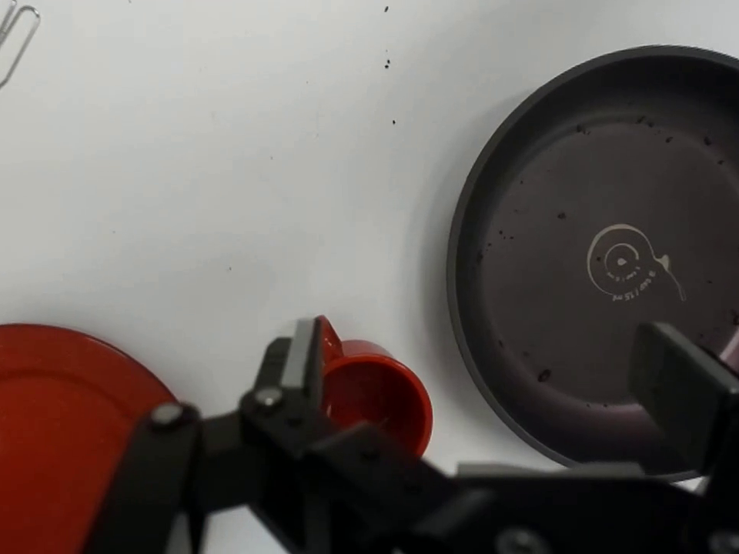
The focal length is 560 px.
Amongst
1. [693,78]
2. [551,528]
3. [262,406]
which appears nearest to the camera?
[551,528]

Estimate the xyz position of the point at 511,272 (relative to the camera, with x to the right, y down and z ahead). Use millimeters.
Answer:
(113, -3, 451)

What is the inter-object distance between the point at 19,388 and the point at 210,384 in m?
0.140

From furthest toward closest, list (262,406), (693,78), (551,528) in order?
(693,78) > (262,406) > (551,528)

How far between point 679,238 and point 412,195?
0.723 ft

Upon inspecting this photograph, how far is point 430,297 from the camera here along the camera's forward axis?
449mm

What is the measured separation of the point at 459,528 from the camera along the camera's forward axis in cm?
7.4

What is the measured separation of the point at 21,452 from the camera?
1.412ft

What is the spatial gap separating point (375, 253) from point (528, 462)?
214mm

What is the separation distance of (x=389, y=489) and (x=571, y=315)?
409 mm

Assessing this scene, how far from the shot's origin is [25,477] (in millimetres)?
432

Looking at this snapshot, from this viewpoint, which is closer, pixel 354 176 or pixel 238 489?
pixel 238 489

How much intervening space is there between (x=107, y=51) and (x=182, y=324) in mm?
213

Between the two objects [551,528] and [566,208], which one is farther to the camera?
[566,208]

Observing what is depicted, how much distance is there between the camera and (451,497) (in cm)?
8.2

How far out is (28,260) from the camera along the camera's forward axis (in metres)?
0.428

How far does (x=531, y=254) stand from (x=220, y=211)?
247mm

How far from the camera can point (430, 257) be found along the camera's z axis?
1.468ft

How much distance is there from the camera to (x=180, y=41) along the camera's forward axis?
427 millimetres

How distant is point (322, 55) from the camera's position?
1.427ft

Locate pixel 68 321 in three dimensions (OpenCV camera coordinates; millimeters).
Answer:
(-231, 34, 433)

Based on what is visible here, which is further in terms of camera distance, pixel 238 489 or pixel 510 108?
pixel 510 108

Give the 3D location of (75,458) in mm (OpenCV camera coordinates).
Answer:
(-227, 140, 434)
